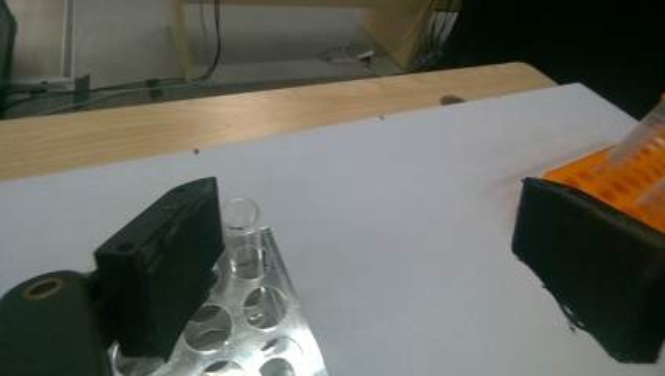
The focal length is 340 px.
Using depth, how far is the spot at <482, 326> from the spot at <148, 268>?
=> About 24.1 cm, straight-line.
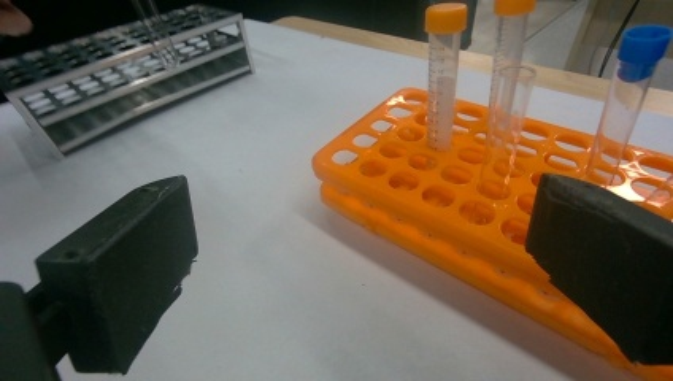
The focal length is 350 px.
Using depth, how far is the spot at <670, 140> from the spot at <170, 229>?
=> About 38.0 cm, straight-line.
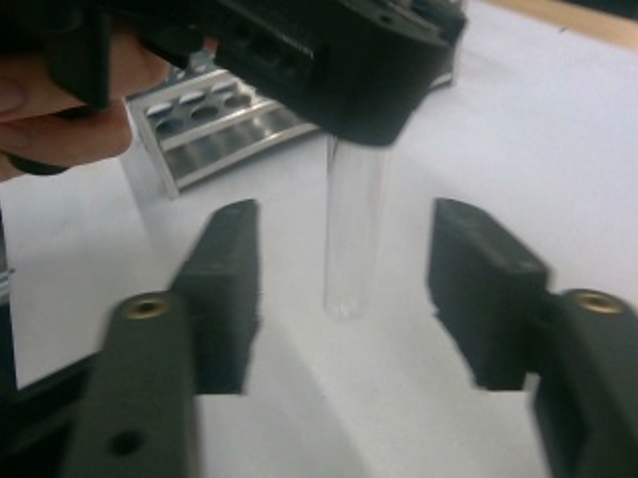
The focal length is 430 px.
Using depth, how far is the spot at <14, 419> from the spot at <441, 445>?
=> About 15.2 cm, straight-line.
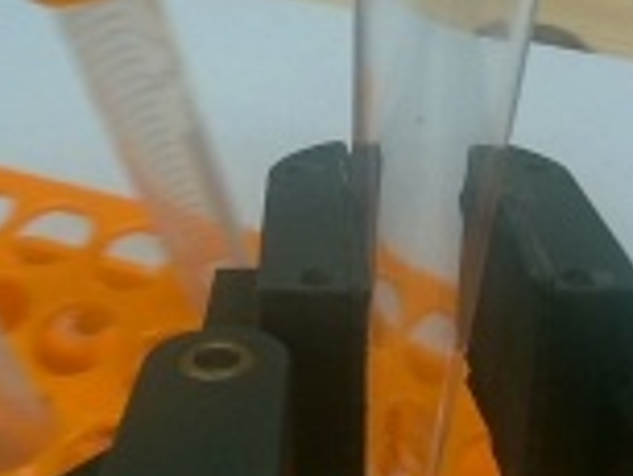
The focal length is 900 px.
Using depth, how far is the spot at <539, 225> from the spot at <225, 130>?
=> About 22.9 cm, straight-line.
